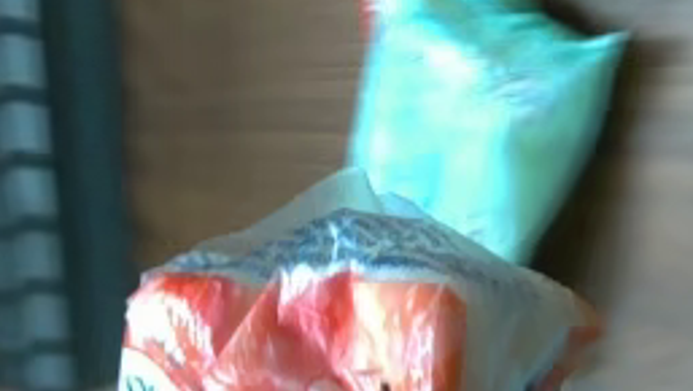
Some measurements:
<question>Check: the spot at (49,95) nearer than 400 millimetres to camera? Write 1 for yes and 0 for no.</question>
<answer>0</answer>
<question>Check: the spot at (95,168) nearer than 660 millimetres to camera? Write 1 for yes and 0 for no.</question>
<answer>1</answer>
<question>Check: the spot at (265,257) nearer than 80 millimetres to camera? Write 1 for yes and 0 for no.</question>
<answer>0</answer>
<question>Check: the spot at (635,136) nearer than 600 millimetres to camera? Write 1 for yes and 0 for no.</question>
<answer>1</answer>
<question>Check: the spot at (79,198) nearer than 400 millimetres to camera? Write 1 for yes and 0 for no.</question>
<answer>0</answer>
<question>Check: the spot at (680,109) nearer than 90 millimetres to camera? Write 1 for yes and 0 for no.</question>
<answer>0</answer>
